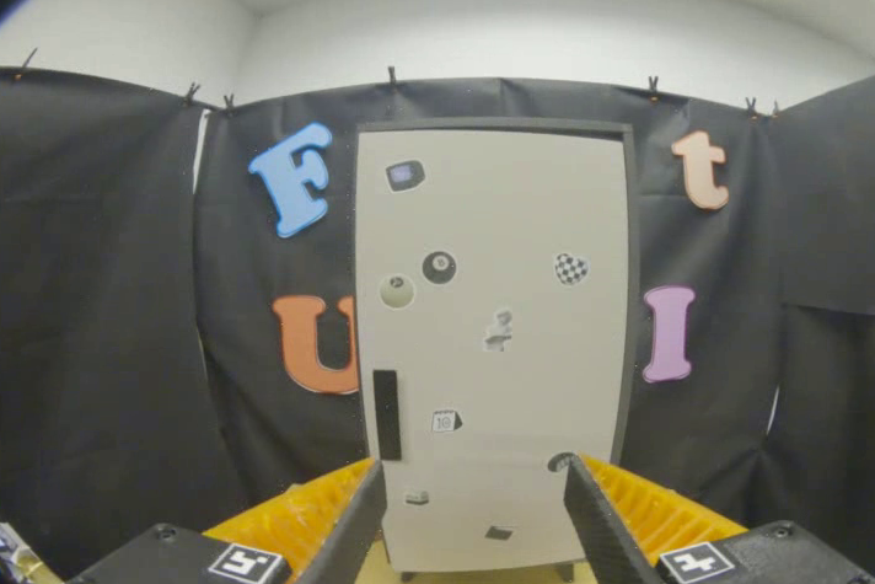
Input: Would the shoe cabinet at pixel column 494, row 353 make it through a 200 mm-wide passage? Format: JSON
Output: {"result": false}
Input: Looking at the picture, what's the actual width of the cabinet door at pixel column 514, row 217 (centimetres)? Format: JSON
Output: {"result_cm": 36.3}
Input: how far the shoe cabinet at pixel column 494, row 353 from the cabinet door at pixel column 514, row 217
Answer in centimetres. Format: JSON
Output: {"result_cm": 19.9}
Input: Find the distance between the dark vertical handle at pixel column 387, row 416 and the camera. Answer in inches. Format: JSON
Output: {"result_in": 20.1}
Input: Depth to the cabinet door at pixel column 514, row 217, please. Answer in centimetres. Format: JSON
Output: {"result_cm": 48.0}
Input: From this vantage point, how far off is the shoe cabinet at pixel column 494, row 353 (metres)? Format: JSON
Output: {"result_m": 0.504}
